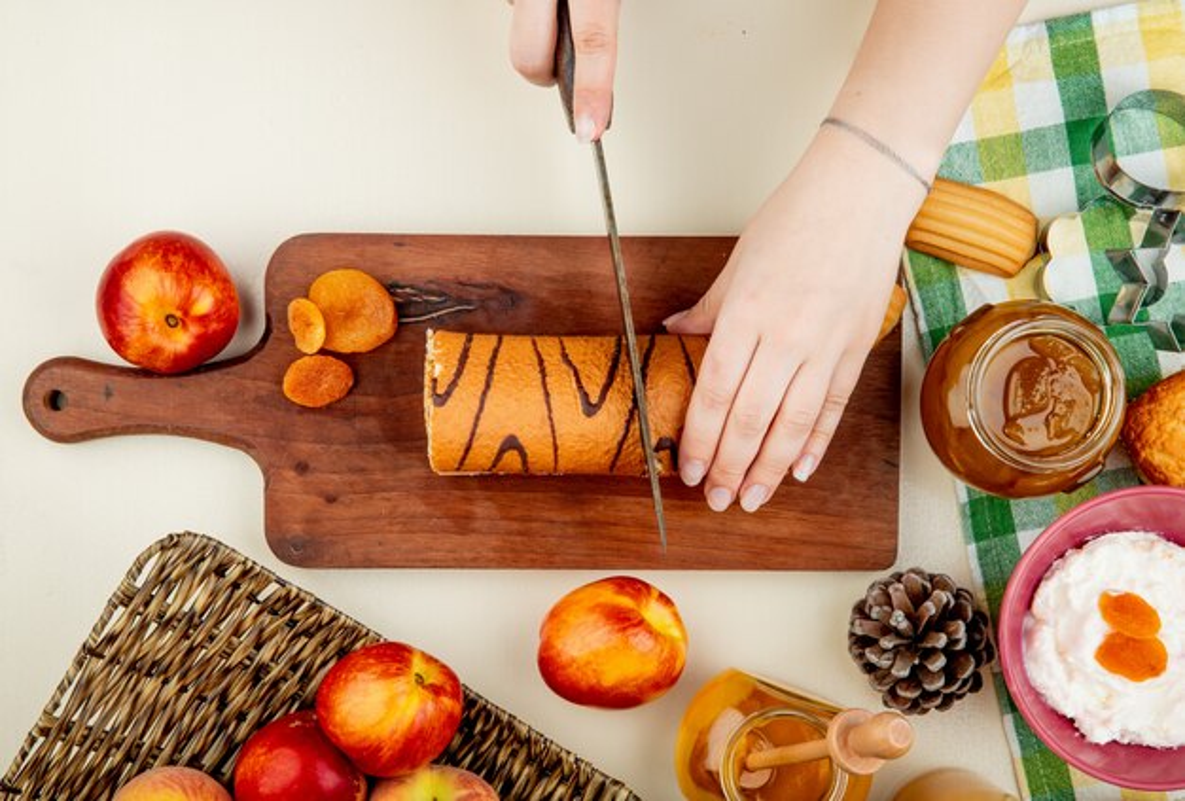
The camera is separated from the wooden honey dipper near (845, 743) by 725 mm.
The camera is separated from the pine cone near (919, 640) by 833 mm.
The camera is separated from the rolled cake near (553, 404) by 830 mm.
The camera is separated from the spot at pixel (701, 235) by 880 mm.
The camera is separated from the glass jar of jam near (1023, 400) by 818 mm.
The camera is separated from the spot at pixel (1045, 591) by 810 mm.
